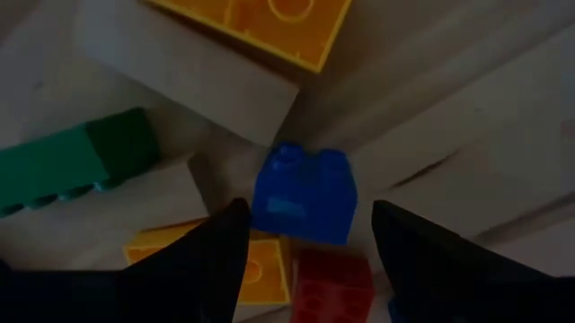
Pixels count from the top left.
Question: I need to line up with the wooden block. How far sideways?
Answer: Left by 4.7 cm.

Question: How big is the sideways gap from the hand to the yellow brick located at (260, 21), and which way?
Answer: Left by 1.8 cm.

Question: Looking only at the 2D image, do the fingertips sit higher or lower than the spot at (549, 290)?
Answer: Higher.

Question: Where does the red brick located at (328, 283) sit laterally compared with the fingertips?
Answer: Right by 0.6 cm.

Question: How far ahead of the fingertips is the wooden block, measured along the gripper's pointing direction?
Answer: Roughly 0.5 cm.

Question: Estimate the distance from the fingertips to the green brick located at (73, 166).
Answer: Roughly 8.5 cm.

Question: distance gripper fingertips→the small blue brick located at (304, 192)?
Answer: Roughly 2.4 cm.

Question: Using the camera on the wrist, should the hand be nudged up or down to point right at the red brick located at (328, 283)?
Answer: Down.

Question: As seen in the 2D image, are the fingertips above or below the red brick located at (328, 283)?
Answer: Above.

